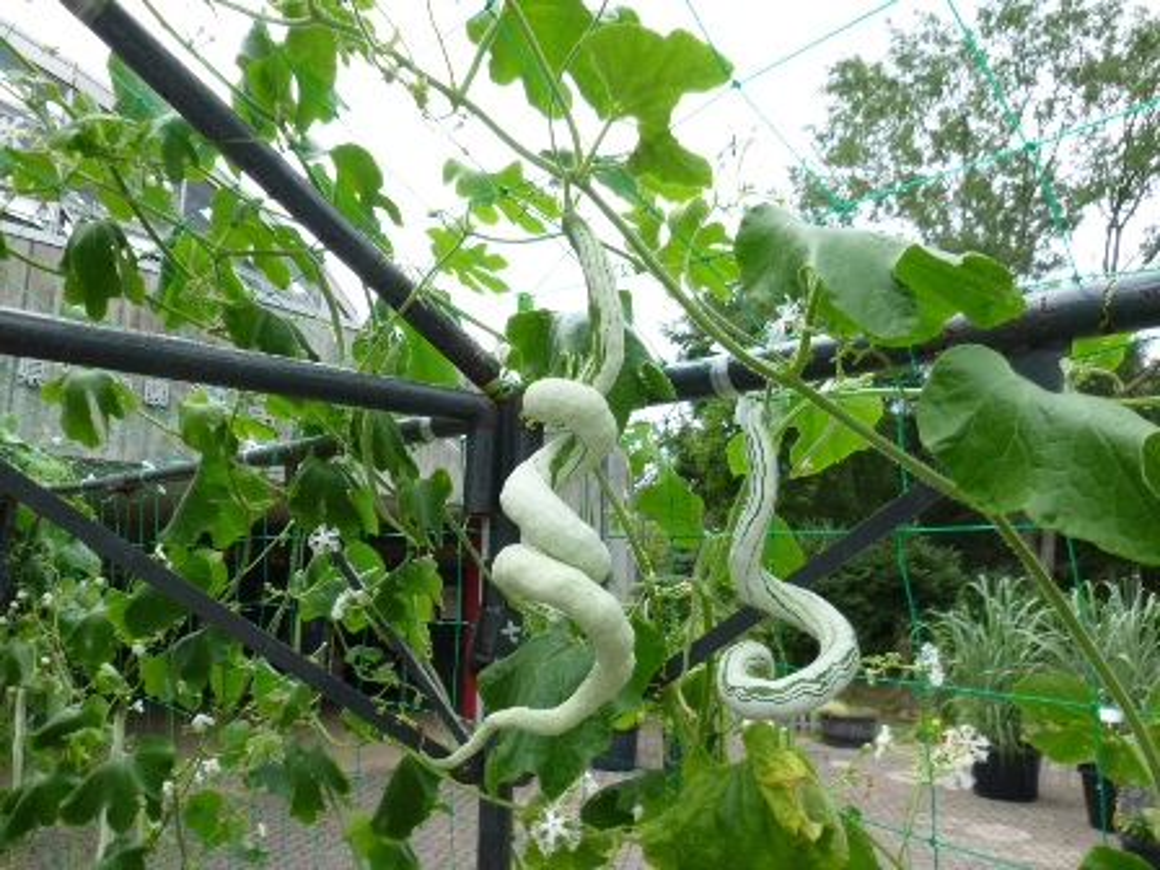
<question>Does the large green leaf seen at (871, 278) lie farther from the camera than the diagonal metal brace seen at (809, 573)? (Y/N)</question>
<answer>N</answer>
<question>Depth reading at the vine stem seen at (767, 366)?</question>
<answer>1.27 m</answer>
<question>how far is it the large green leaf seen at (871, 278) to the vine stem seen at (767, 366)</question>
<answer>0.15 m</answer>
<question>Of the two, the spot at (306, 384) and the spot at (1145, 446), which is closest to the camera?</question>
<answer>The spot at (1145, 446)</answer>
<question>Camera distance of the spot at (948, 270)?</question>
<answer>1.17 m</answer>
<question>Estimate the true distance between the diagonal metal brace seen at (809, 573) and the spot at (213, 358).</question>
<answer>0.62 m</answer>
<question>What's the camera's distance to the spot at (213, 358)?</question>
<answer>1.54 m</answer>
